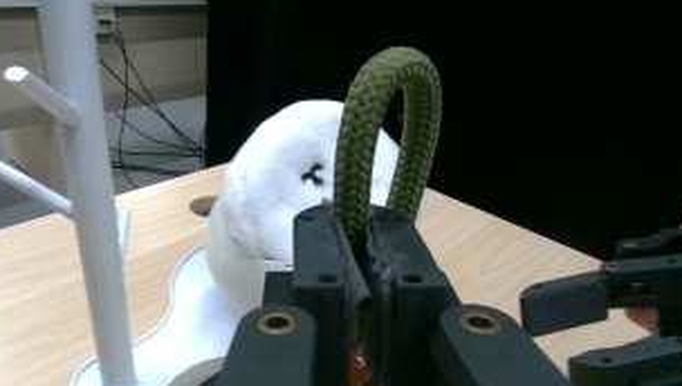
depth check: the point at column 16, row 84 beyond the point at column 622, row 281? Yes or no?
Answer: no
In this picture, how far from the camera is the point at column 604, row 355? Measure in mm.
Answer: I'd estimate 176 mm.
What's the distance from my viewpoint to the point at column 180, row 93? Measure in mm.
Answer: That's 1858 mm.
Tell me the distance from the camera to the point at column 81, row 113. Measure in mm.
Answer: 203 mm from the camera.
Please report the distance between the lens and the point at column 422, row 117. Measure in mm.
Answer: Somewhere near 125 mm.
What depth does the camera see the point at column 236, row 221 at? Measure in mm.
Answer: Its depth is about 294 mm.
